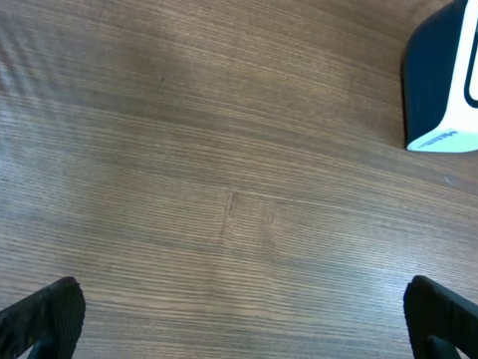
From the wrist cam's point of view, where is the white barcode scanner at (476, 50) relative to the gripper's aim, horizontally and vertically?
right by 177 mm / up by 54 mm
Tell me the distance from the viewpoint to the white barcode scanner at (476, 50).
~245 mm
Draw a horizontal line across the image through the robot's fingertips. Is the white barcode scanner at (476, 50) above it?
yes
